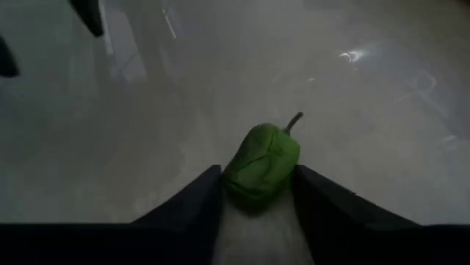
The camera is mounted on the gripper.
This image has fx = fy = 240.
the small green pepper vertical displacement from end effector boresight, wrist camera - Up by 1.2 cm
